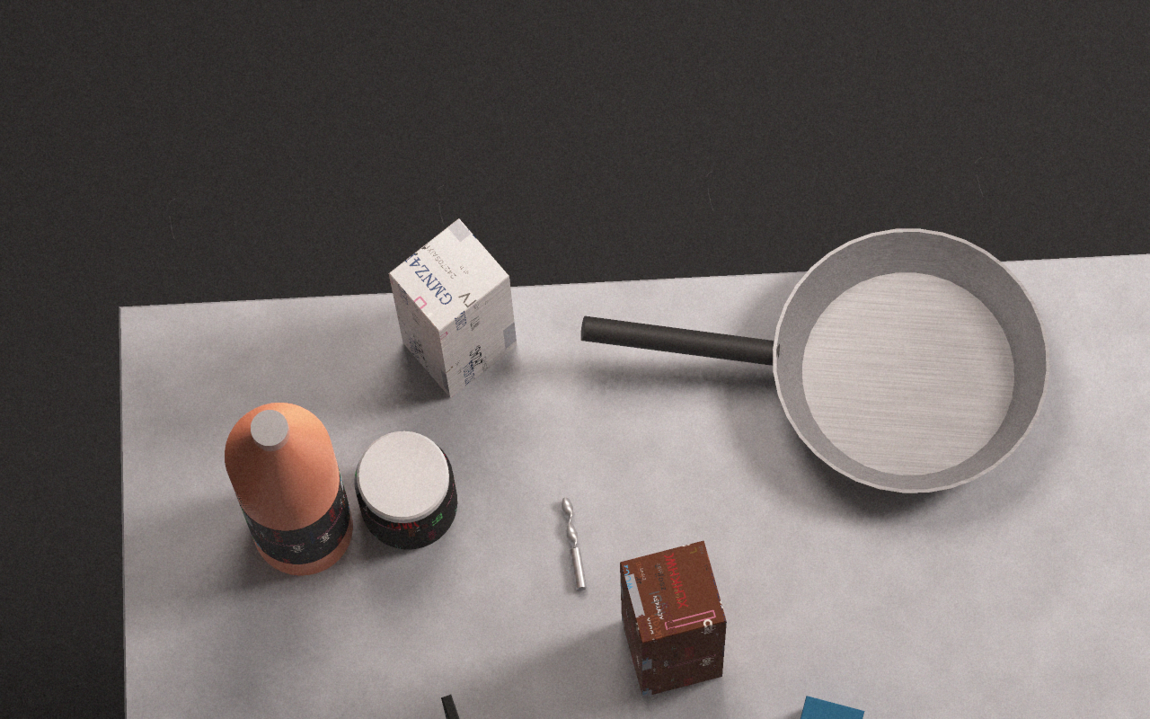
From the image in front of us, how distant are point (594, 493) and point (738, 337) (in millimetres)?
185

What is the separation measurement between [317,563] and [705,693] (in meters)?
0.351

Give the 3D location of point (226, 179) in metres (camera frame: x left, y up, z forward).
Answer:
(0.380, 0.196, 4.281)

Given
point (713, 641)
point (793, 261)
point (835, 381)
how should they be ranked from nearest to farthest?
point (713, 641)
point (835, 381)
point (793, 261)

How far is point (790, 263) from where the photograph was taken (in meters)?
4.240

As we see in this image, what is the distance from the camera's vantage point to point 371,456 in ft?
10.934

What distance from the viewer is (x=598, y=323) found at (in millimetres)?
3389

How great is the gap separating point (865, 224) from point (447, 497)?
1.039 metres

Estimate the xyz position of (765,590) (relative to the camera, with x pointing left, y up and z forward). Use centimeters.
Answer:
(-16.4, -20.0, 339.1)

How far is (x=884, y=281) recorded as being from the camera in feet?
11.375

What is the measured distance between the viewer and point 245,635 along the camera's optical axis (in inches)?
133.40

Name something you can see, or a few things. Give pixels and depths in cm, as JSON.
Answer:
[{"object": "box", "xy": [454, 307], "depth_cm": 326.5}]

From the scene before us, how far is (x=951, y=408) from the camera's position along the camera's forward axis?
11.259 feet

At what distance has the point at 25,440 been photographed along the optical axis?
419.8 cm

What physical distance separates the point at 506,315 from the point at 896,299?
1.171 ft

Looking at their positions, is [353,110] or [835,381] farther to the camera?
[353,110]

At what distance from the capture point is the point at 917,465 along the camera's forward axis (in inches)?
134.54
